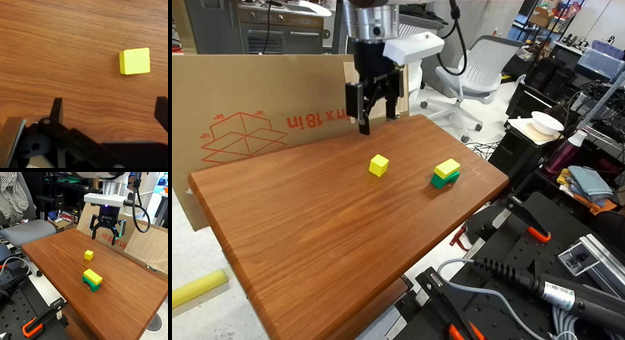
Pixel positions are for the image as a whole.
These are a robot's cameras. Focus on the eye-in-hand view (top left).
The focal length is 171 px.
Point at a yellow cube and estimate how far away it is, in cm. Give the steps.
Pixel: (135, 61)
Opposite edges: (133, 49), (136, 73)
Apparent size = √((136 − 133)² + (73 − 49)²) = 24 px
Actual size ≈ 3.0 cm
Depth = focal length × actual size / apparent size = 171 × 3.0 / 24 = 21.4 cm
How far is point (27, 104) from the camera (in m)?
0.26
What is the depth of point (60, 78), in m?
0.25
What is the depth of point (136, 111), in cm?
24.9
